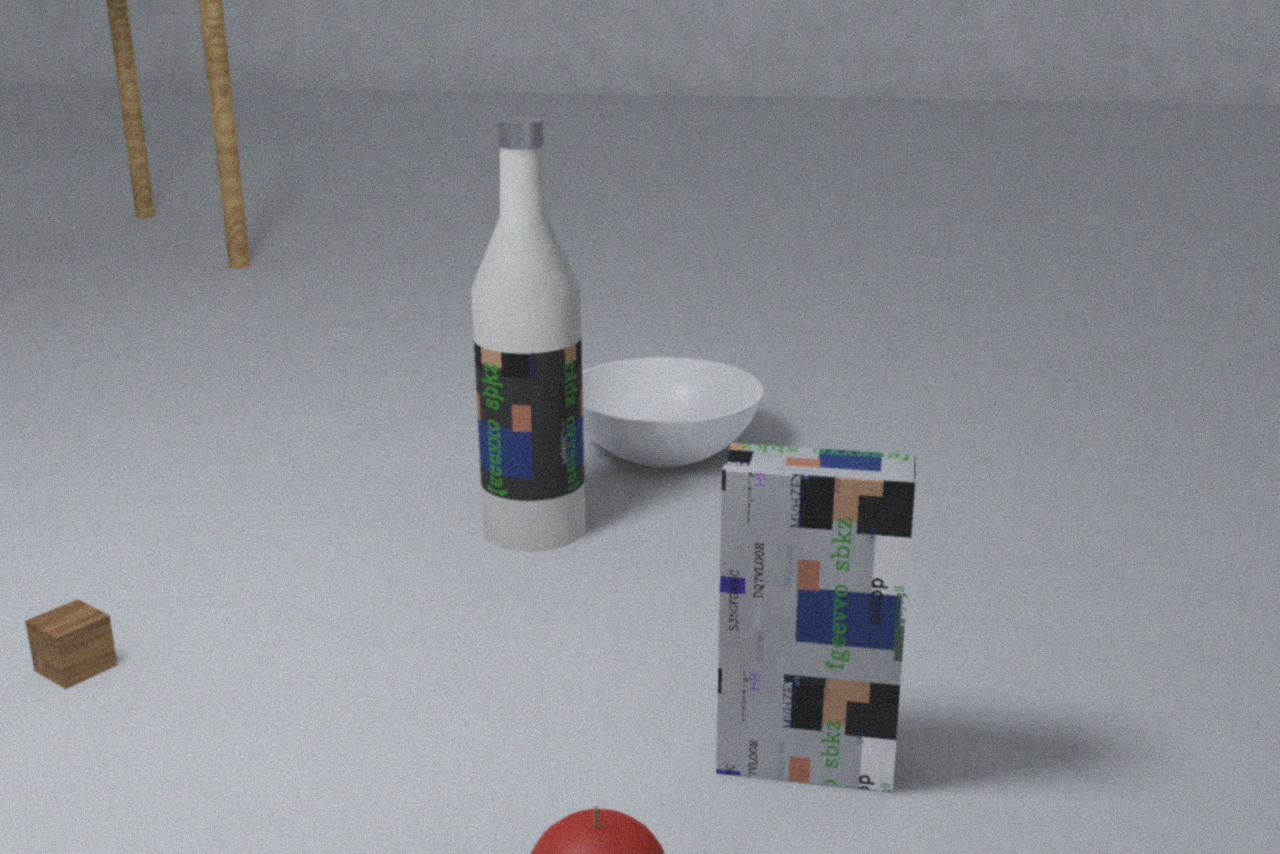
The camera is separated from the bottle located at [528, 362] by 36.6 inches.
The camera depth at the bowl located at [667, 401] is 47.7 inches.
The distance from the camera to the cube located at [71, 643] is 31.8 inches.
Of the spot at [165, 467] and the box located at [812, 613], the camera is closer to the box located at [812, 613].
In the comparison between the spot at [481, 191] and the spot at [745, 622], the closer to the camera is the spot at [745, 622].
The spot at [908, 688] appears at a camera distance of 31.8 inches.
The distance from the camera to the spot at [681, 448] is 42.7 inches.
Between the spot at [865, 115] and the spot at [973, 625], the one that lies farther from the camera is the spot at [865, 115].
